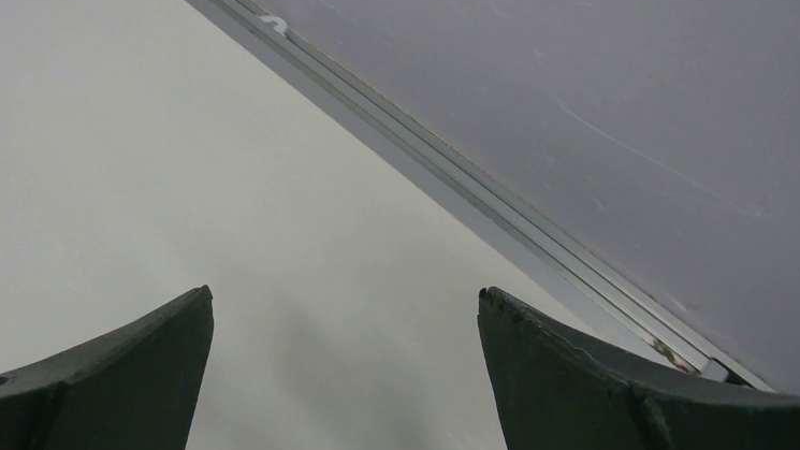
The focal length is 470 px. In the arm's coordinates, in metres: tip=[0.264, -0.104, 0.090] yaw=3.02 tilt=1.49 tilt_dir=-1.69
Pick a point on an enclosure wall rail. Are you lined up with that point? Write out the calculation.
Enclosure wall rail: pixel (455, 167)
Where the gripper would land, going straight down: (337, 380)
Error right in the image ≈ 0.080 m
Error up in the image ≈ 0.158 m
Image right, in the arm's axes = (cos(yaw), sin(yaw)) = (cos(3.02), sin(3.02)) = (-0.993, 0.121)
Image up, in the arm's axes = (-sin(yaw), cos(yaw)) = (-0.121, -0.993)
Move = error right × image right + error up × image up = 0.080 × (-0.993, 0.121) + 0.158 × (-0.121, -0.993) = (-0.099, -0.147) m
New position = tip + move = (0.264, -0.104) + (-0.099, -0.147) = (0.165, -0.251) m
Distance to move = √((-0.099)² + (-0.147)²) = 0.177 m
Lined up (within 0.02 m)? 0.177 ≥ 0.02, so no
